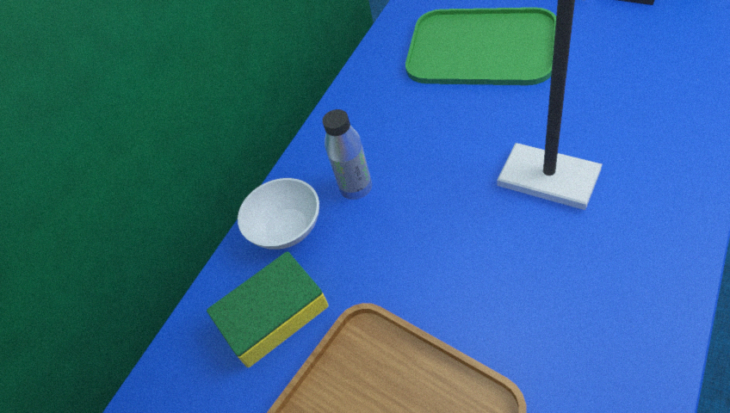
the depth at the bottle @ <346, 156>? No need to be exact. Around 0.70 meters.
Can you tell how far pixel <326, 147> is from the camera? No need to be exact. Around 0.70 meters.
Give me the depth of the sponge @ <268, 309>. No need to be exact. Around 0.65 meters.
